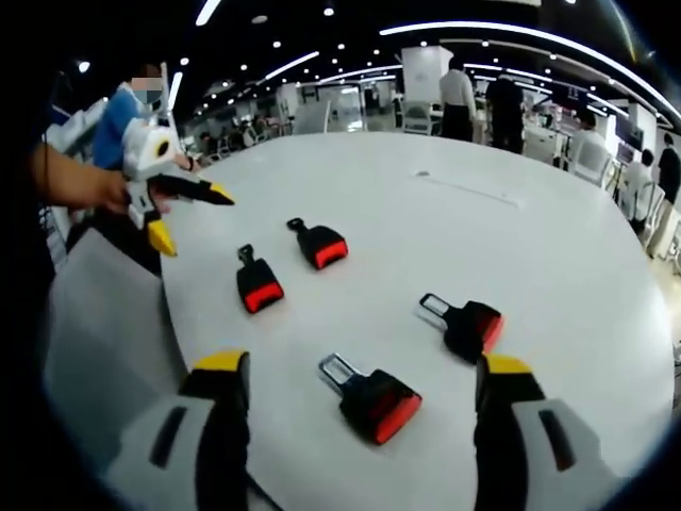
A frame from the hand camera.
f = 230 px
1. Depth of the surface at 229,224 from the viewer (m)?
0.456 meters
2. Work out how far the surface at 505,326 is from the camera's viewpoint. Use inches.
7.6 inches
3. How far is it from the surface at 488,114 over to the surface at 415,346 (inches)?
116.1 inches
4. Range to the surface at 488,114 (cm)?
189.2 centimeters
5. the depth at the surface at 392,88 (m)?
4.390 meters
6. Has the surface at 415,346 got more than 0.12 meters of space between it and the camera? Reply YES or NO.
YES
